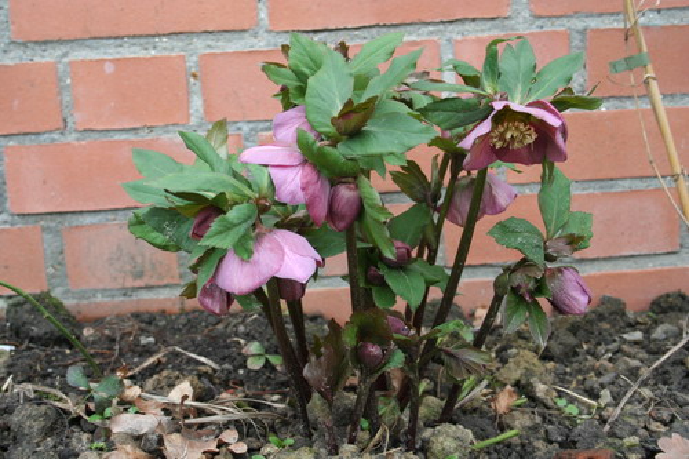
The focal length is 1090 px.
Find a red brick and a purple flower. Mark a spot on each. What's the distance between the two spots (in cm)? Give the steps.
Red brick: at (608, 226), depth: about 110.4 cm
Purple flower: at (292, 166), depth: about 67.1 cm
Gap in the image plane: about 30.2 cm
Depth gap = 110.4 - 67.1 = 43.3 cm
Straight-line distance = sqrt(gap in the image plane^2 + depth gap^2) = sqrt(30.2^2 + 43.3^2) = 52.8 cm
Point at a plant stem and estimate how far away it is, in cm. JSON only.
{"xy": [288, 356], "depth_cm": 82.0}
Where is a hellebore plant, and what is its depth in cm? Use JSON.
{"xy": [343, 211], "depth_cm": 67.7}
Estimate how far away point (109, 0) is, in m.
1.04
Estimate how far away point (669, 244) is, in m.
1.11
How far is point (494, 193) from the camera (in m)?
0.81
